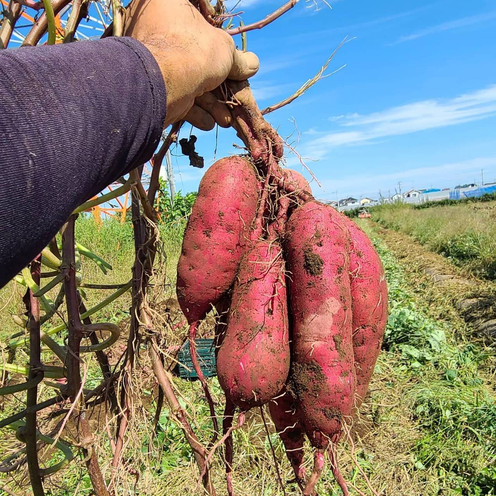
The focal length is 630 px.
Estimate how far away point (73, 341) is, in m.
0.551
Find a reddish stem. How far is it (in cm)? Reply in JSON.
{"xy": [202, 380], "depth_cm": 58.4}
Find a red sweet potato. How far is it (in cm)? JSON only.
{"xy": [320, 320], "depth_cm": 55.7}
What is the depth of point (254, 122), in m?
0.620
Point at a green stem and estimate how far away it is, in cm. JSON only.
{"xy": [83, 316], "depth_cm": 61.7}
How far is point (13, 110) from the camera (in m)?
0.382
